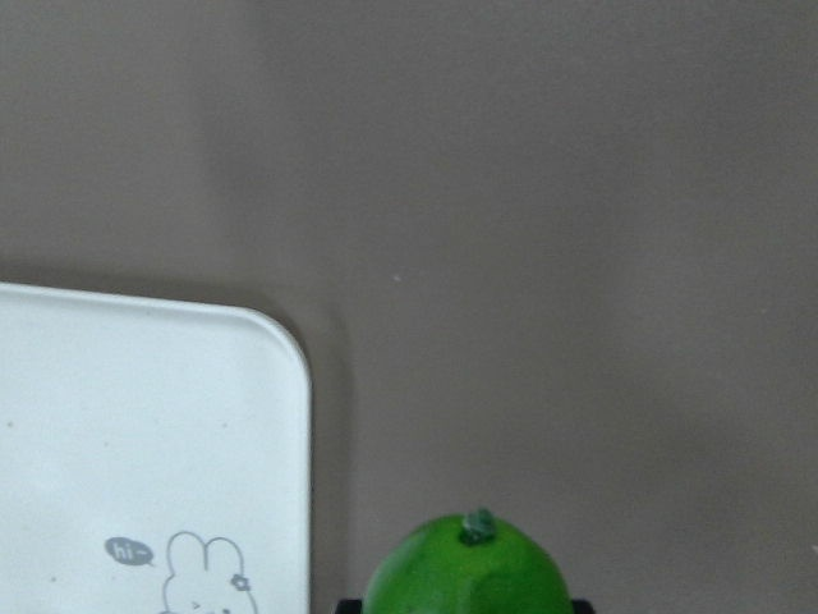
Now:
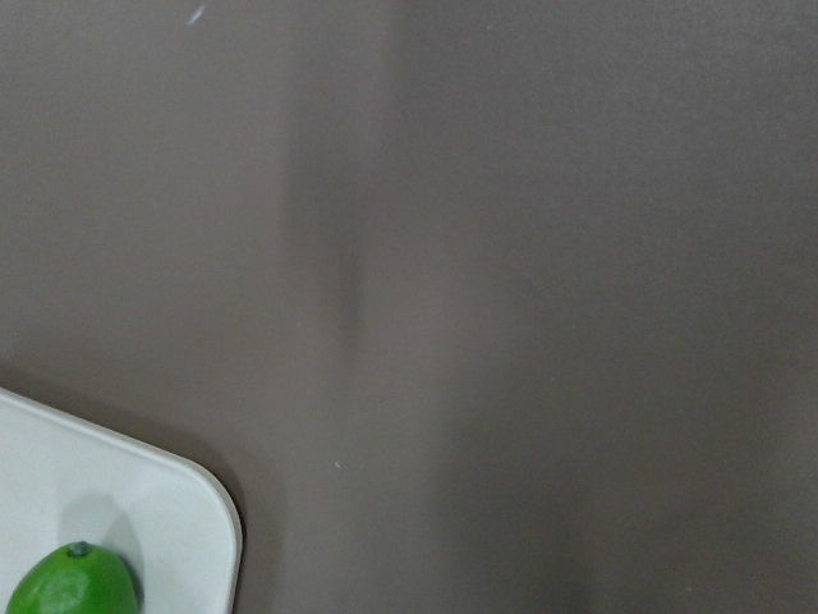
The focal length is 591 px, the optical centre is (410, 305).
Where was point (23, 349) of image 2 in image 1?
[28, 239]
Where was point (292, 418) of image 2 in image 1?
[341, 240]
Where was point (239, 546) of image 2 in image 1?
[306, 384]
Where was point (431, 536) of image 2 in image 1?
[504, 325]
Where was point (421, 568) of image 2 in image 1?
[498, 361]
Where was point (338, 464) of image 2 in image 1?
[396, 276]
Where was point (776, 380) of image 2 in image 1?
out of view
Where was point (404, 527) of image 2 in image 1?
[475, 324]
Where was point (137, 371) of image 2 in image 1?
[162, 230]
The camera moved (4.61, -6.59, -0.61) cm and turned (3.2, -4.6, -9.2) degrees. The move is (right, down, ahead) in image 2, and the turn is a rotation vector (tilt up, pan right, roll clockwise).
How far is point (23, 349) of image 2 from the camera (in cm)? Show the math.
Match in image 1: (28, 239)
Lens distortion: small
With the camera's turn undone = (28, 239) rotated by (-3.2, 4.6, 9.2) degrees = (106, 221)
Disparity in y = 221 - 349 = -128 px
Pixels from centre = 221 - 305 = -84 px
Depth = (focal length · move down - pixels from centre · move ahead) / disparity = (591 · (-6.59) - (-84) · (-0.61)) / (-128) = (-3894.69 - 51.24) / (-128) = -3945.93 / (-128) = 30.8 cm
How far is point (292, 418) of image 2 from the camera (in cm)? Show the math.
Match in image 1: (341, 240)
Lens distortion: small
With the camera's turn undone = (341, 240) rotated by (-3.2, 4.6, 9.2) degrees = (397, 267)
Disparity in y = 267 - 418 = -151 px
Pixels from centre = 267 - 305 = -38 px
Depth = (focal length · move down - pixels from centre · move ahead) / disparity = (591 · (-6.59) - (-38) · (-0.61)) / (-151) = (-3894.69 - 23.18) / (-151) = -3917.87 / (-151) = 25.9 cm
